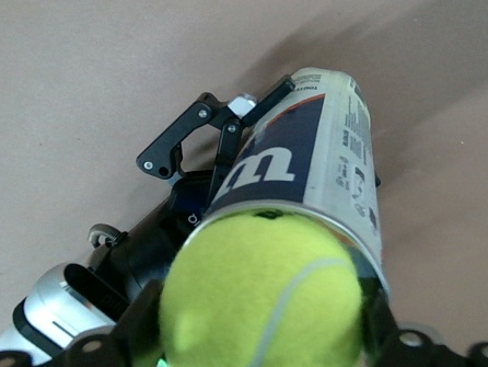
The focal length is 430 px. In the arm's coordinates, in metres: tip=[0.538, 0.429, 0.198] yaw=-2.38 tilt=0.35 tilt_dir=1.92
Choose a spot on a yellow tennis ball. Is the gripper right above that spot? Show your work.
Yellow tennis ball: pixel (260, 300)
Going straight down, the gripper lands at: (310, 110)
Offset right in the image ≈ 0.006 m (measured in the arm's xy plane; from this camera angle, the point appears left of the landing spot)
Offset up in the image ≈ 0.030 m (measured in the arm's xy plane; from this camera angle, the point appears below the landing spot)
Image right, in the arm's axes = (cos(yaw), sin(yaw)) = (cos(-2.38), sin(-2.38)) = (-0.724, -0.690)
Image up, in the arm's axes = (-sin(yaw), cos(yaw)) = (0.690, -0.724)
Move = offset right · image right + offset up · image up = 0.006 · (-0.724, -0.690) + 0.030 · (0.690, -0.724) = (0.016, -0.026) m
New position = tip + move = (0.538, 0.429) + (0.016, -0.026) = (0.554, 0.403) m
Length of the move = √(0.016² + (-0.026)²) = 0.031 m
Lined up (within 0.02 m)? 0.031 ≥ 0.02, so no
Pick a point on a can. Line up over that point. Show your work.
Can: pixel (304, 163)
Going straight down, the gripper lands at: (310, 110)
Offset right in the image ≈ 0.012 m
Offset up in the image ≈ 0.038 m (measured in the arm's xy plane; from this camera angle, the point appears below the landing spot)
Image right, in the arm's axes = (cos(yaw), sin(yaw)) = (cos(-2.38), sin(-2.38)) = (-0.724, -0.690)
Image up, in the arm's axes = (-sin(yaw), cos(yaw)) = (0.690, -0.724)
Move = offset right · image right + offset up · image up = 0.012 · (-0.724, -0.690) + 0.038 · (0.690, -0.724) = (0.018, -0.036) m
New position = tip + move = (0.538, 0.429) + (0.018, -0.036) = (0.556, 0.393) m
Length of the move = √(0.018² + (-0.036)²) = 0.040 m
Lined up before moving (within 0.02 m)? 0.040 ≥ 0.02, so no
